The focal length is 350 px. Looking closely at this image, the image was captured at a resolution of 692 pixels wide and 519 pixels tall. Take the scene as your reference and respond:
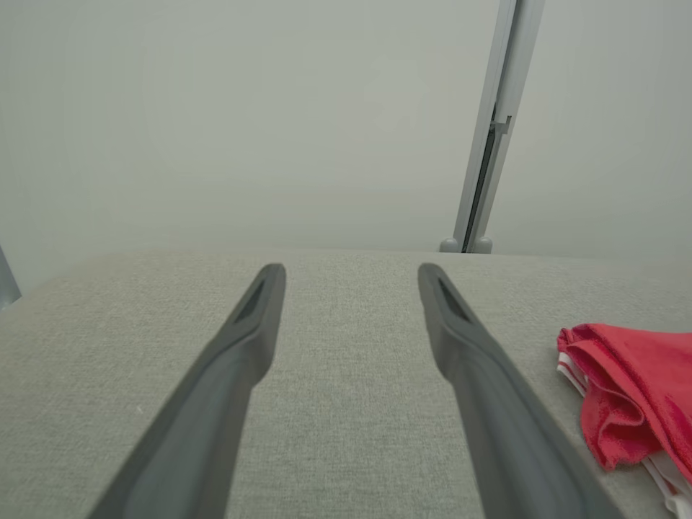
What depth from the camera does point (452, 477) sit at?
195 millimetres

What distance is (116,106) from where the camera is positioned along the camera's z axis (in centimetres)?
63.4

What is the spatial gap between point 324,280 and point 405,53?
47.2 cm

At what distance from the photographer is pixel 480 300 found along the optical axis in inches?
13.48

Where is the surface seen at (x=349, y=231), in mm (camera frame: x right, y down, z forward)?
(7, -61, 776)

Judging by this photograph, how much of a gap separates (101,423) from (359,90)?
0.611 meters

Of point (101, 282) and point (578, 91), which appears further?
point (578, 91)

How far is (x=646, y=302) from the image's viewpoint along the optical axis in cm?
34.9

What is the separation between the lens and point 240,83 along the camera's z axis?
24.61 inches

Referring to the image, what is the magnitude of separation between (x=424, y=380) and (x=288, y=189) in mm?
552

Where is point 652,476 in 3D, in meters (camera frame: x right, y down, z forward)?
(0.179, 0.128, 0.193)

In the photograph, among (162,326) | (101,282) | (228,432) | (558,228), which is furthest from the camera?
(558,228)

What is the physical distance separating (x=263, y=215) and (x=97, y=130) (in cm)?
33.5

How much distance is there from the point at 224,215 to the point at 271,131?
20.4cm

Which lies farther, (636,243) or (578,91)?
(636,243)

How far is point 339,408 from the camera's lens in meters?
0.232

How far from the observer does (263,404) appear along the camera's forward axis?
0.234m

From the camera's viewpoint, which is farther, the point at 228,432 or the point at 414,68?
the point at 414,68

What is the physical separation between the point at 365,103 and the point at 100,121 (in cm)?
48.6

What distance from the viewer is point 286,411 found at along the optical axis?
0.230m

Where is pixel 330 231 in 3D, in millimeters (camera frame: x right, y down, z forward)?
(-34, -63, 773)

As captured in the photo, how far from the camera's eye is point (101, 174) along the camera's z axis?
694mm

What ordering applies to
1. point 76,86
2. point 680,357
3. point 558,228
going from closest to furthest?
point 680,357, point 76,86, point 558,228
